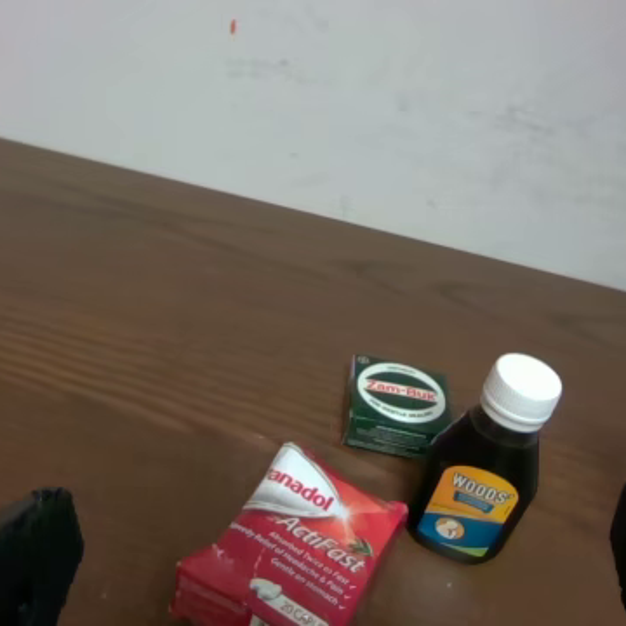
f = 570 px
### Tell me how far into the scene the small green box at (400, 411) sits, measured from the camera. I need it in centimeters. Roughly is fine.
Its depth is about 34 centimeters.

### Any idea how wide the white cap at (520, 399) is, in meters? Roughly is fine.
roughly 0.03 meters

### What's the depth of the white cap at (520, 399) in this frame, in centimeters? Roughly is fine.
Somewhere near 23 centimeters.

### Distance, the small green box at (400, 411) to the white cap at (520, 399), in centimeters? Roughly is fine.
About 11 centimeters apart.

